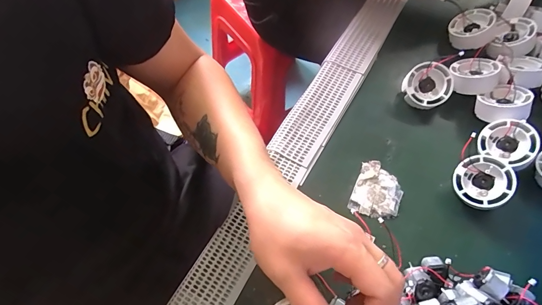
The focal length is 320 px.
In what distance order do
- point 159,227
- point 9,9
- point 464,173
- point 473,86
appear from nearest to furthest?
1. point 9,9
2. point 464,173
3. point 473,86
4. point 159,227

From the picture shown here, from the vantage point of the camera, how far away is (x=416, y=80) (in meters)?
0.408

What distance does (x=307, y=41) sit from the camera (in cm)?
68.5

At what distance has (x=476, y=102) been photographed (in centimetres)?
39.2

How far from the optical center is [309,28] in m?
0.665

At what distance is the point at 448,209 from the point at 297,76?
1.074 meters

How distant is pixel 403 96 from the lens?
42.1cm

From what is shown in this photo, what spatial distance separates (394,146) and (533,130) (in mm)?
138

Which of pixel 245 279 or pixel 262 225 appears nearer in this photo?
pixel 262 225

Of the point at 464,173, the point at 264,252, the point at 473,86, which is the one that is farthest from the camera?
the point at 473,86

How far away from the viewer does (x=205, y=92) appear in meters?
0.356

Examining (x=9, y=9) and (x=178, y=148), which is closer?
(x=9, y=9)

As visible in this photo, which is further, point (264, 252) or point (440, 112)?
point (440, 112)

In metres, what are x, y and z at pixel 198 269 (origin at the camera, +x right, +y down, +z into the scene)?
(-0.077, 0.124, 0.346)

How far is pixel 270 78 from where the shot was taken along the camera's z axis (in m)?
0.950

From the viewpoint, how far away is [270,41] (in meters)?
0.780

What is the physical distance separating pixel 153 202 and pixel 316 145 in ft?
0.765

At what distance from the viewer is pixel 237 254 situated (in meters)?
0.347

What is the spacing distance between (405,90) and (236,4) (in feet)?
2.006

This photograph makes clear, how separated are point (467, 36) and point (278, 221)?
0.389 m

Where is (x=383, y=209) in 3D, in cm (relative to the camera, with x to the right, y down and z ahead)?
(12.4, 6.3, 35.9)

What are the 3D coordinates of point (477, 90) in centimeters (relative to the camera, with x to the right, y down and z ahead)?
(25.1, -7.5, 39.3)

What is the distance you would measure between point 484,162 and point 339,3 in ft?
1.330
